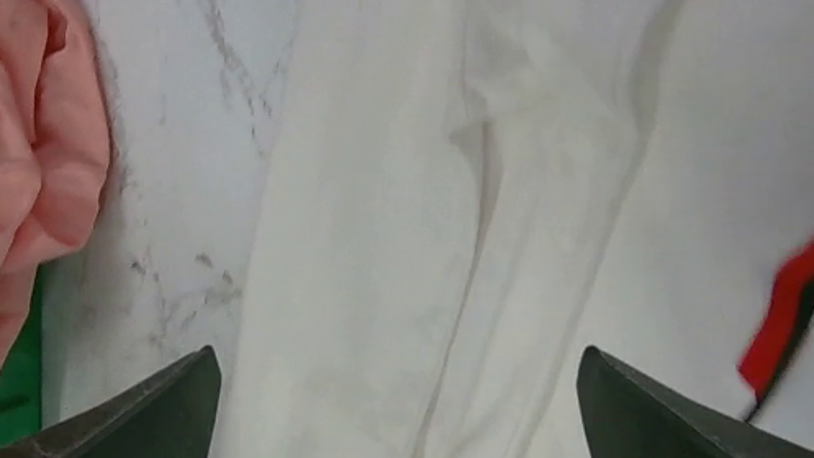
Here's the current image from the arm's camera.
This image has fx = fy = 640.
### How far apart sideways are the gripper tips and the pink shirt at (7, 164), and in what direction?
Left by 8.8in.

